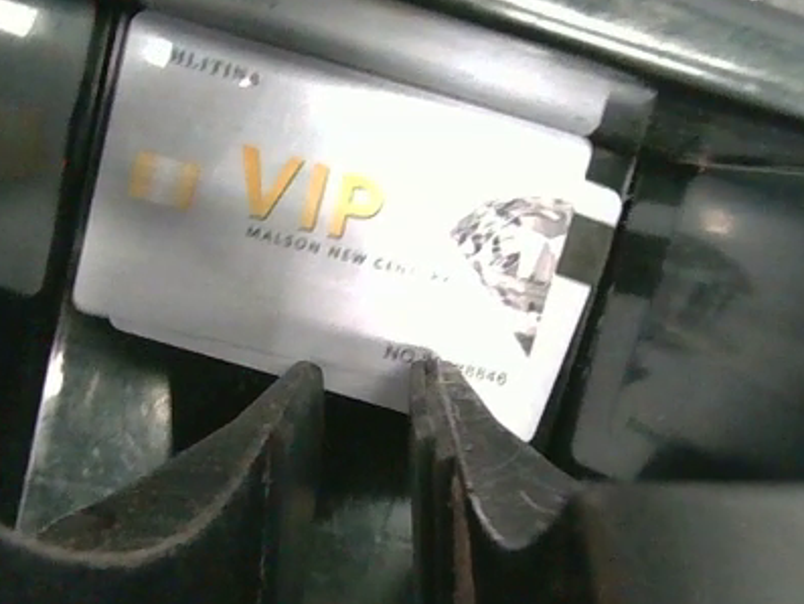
Q: How far off are the gripper fingertips from the credit card at (296, 207)?
A: It's 1.3 inches.
